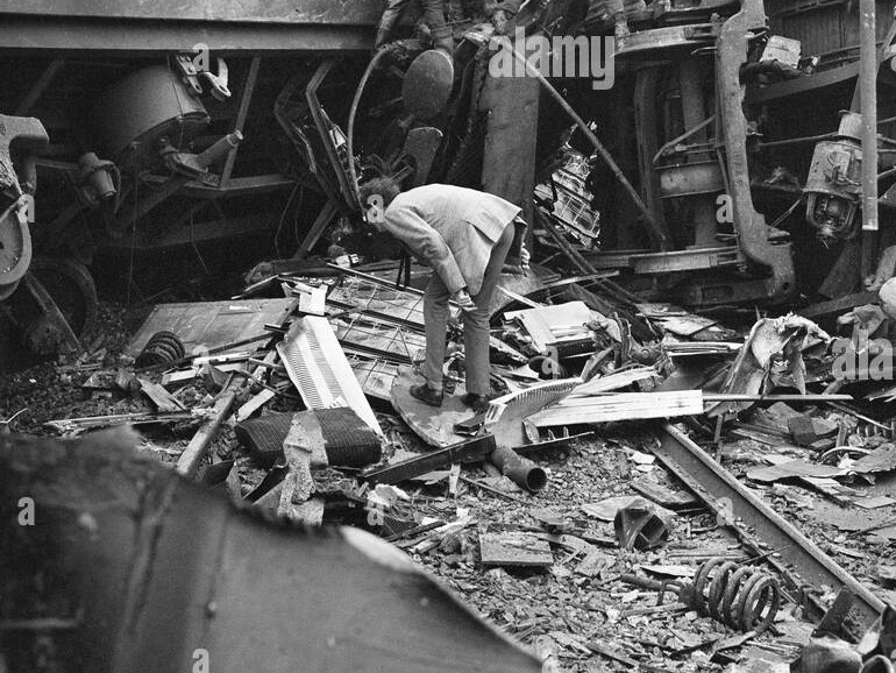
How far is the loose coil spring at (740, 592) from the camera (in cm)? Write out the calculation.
Edge pixels: (691, 583), (779, 608)
Real span ≈ 34.1 cm
Span in pixels = √((779 − 691)² + (608 − 583)²) = 91 px
Focal length ≈ 1560 px
Depth = focal length × real span ÷ span in pixels = 1560 × 34.1 ÷ 91 = 584.6 cm
